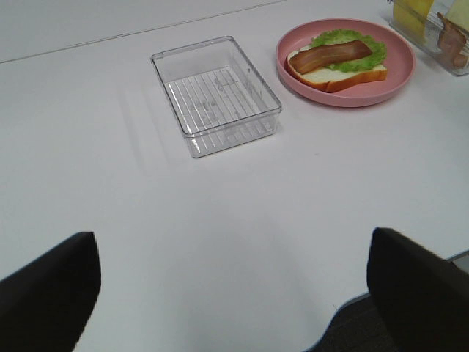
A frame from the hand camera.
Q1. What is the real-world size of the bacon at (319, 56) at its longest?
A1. 13 cm

